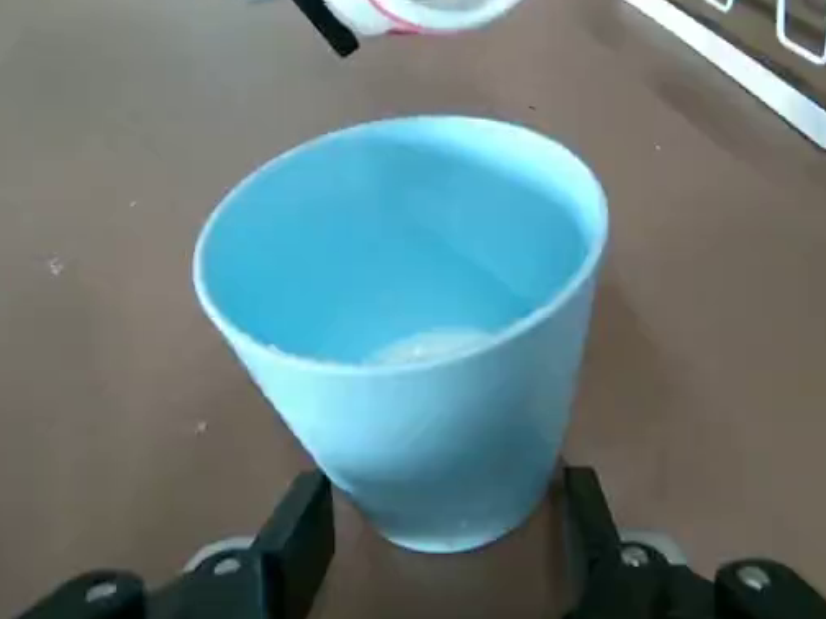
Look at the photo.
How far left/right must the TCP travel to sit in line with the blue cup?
1.5 centimeters left
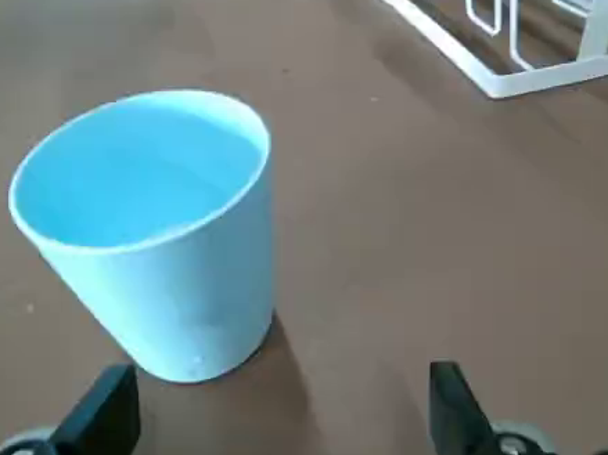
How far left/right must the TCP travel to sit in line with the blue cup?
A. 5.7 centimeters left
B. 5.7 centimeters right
A. 5.7 centimeters left
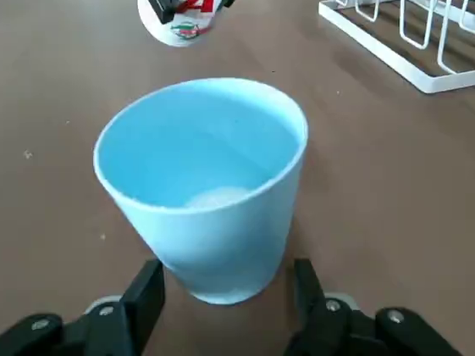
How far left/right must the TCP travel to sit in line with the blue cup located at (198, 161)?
1.6 centimeters left
